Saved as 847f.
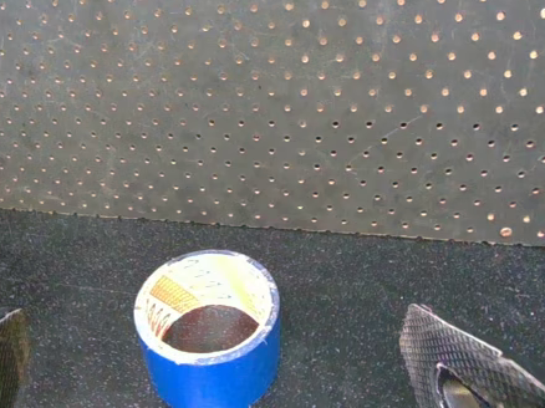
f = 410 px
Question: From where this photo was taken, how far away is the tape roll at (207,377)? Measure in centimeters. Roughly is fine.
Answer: approximately 21 cm

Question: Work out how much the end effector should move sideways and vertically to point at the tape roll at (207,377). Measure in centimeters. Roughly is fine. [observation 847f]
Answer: 1 cm left, 11 cm down

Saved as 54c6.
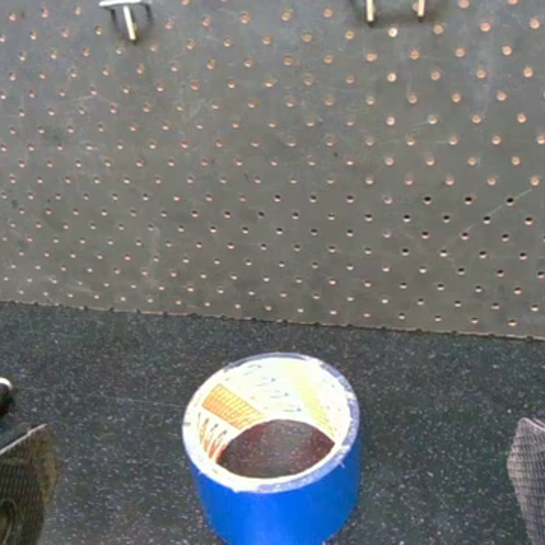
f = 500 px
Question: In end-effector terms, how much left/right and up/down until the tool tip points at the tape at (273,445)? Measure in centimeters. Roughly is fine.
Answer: 1 cm left, 15 cm down

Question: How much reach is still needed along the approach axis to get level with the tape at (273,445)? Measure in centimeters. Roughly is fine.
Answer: approximately 14 cm

